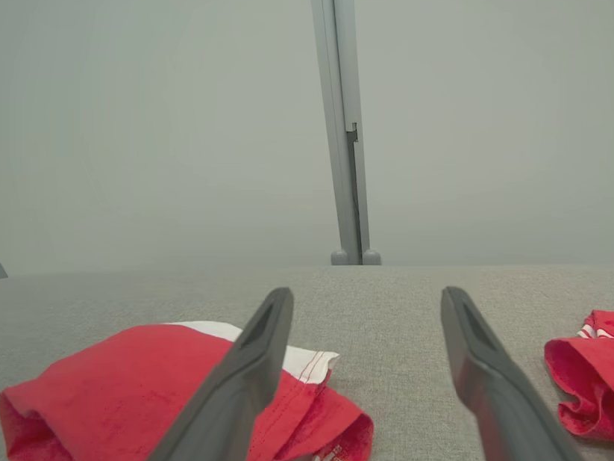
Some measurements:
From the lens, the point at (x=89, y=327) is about 406 mm away.
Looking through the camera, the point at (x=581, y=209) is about 647 mm away.
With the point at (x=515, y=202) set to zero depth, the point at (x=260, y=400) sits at -598 mm.
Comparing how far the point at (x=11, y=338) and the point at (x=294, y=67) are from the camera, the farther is the point at (x=294, y=67).
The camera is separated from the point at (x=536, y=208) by 669 mm.
